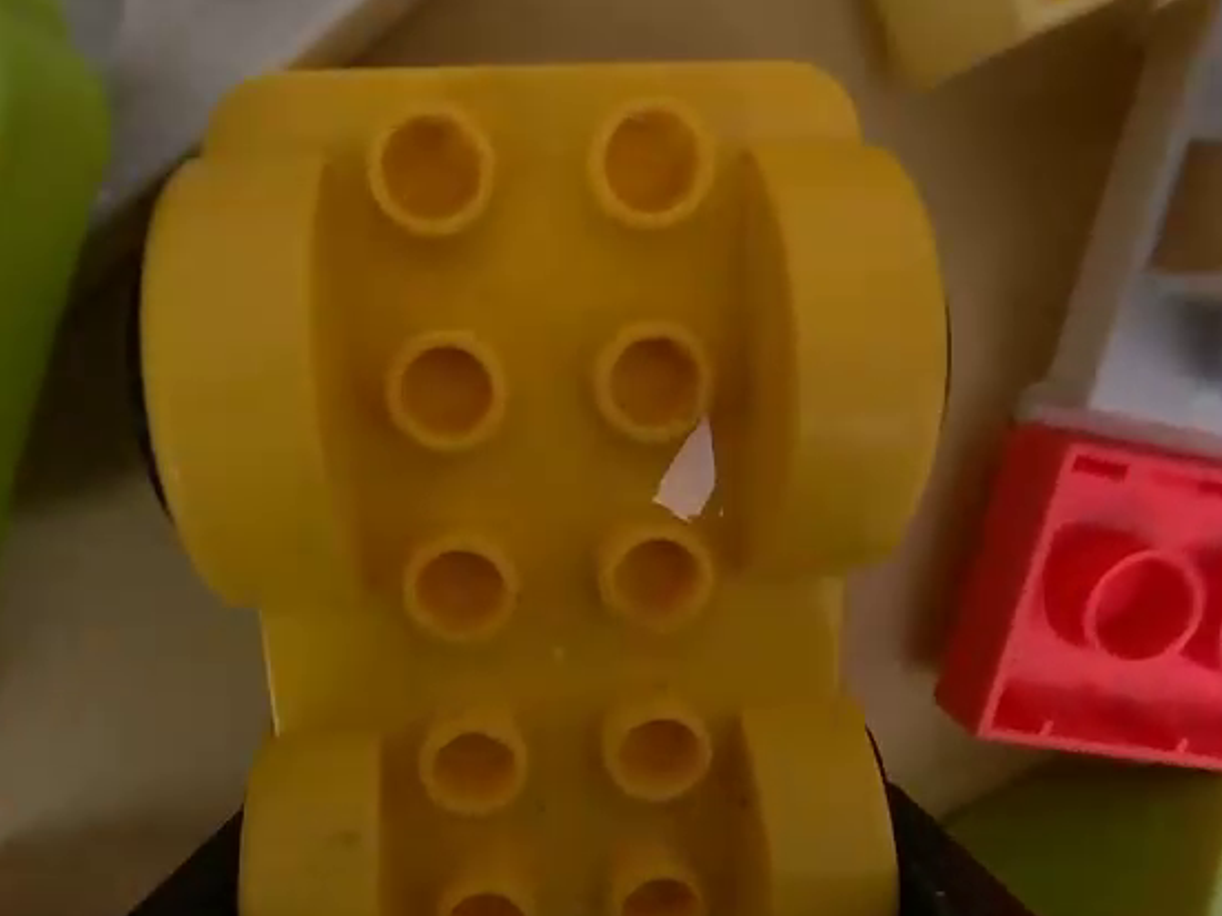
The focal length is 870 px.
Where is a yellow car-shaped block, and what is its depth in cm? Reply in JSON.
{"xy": [546, 486], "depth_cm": 6.8}
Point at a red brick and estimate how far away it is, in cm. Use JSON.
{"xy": [1112, 597], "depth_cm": 9.5}
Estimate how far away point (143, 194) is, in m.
0.075
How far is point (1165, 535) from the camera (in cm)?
9.4
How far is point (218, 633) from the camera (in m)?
0.094
